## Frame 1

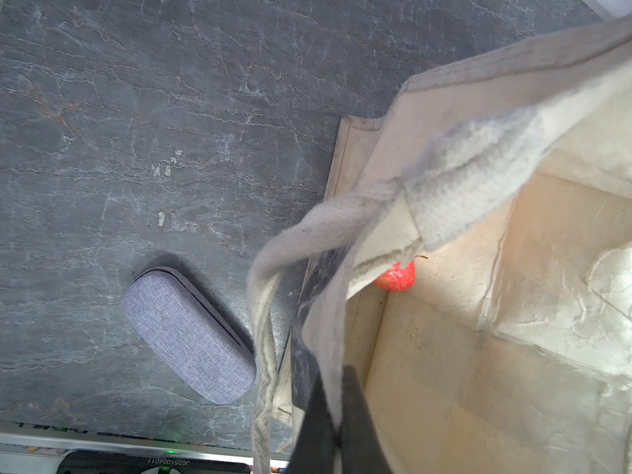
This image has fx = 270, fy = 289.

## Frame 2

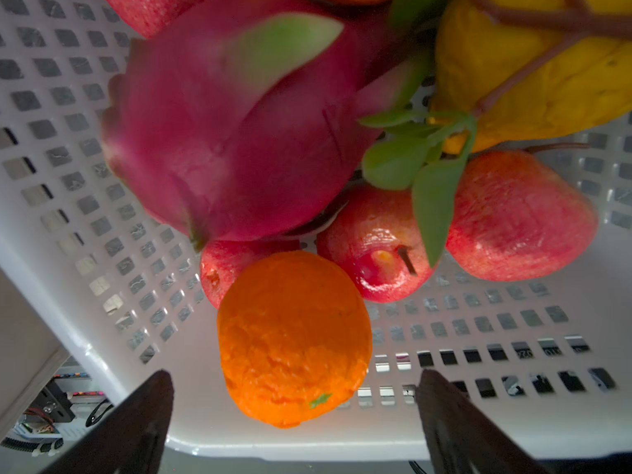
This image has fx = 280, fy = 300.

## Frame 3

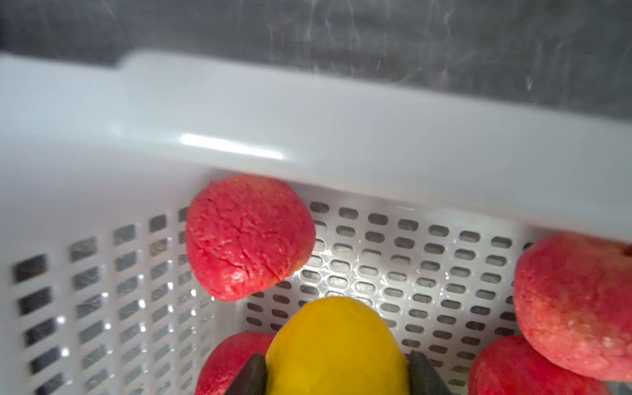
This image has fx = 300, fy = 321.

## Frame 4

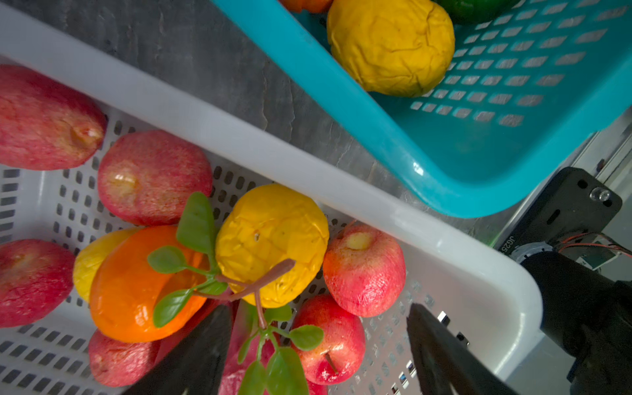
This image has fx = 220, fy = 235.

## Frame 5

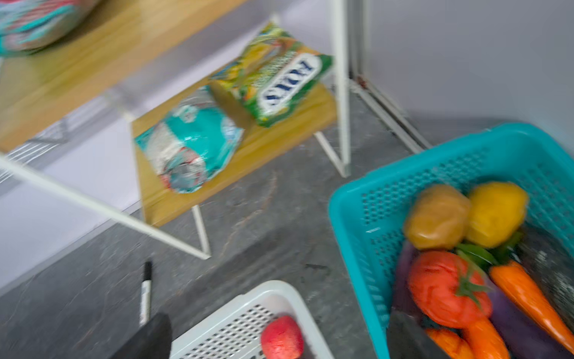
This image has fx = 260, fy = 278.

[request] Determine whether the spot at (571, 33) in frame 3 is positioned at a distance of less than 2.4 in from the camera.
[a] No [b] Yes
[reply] a
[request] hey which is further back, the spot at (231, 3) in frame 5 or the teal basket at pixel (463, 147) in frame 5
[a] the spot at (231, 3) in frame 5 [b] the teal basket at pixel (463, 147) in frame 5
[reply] b
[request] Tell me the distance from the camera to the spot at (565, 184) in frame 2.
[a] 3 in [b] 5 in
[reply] b
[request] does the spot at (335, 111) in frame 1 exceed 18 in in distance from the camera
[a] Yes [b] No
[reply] b
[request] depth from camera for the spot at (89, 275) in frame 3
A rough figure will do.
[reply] 4 in
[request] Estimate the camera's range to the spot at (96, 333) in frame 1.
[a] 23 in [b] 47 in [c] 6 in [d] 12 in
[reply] d
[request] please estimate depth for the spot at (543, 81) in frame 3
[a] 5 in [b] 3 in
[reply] a
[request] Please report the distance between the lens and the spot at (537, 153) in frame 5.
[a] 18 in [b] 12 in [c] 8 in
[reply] b
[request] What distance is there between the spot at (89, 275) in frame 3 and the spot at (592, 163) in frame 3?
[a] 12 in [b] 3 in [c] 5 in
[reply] c
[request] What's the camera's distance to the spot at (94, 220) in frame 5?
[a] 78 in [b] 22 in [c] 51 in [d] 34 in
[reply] b
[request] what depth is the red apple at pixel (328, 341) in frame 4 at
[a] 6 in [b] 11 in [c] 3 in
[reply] a
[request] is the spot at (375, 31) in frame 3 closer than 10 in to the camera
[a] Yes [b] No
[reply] a
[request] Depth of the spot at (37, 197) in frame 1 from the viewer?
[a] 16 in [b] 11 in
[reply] b
